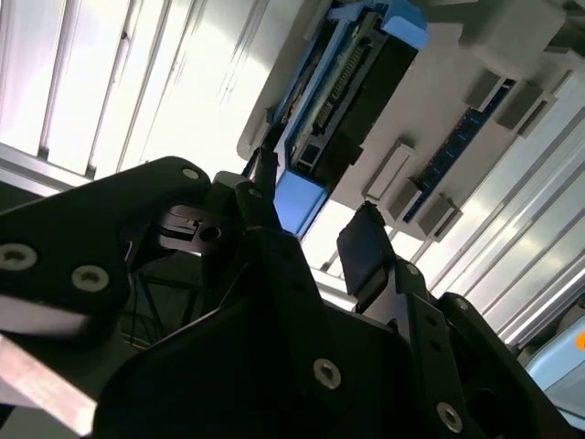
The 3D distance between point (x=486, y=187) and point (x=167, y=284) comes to 1226 mm.
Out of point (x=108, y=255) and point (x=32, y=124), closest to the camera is point (x=108, y=255).
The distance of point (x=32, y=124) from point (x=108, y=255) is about 305 mm.
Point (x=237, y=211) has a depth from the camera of 105 mm.
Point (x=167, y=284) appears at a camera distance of 1348 mm.
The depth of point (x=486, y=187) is 342 mm.
